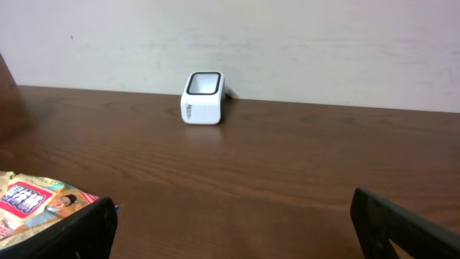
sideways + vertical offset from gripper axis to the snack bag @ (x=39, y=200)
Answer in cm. 24.2 cm left / 13.5 cm down.
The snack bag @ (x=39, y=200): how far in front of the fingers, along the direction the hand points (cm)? ~15.6 cm.
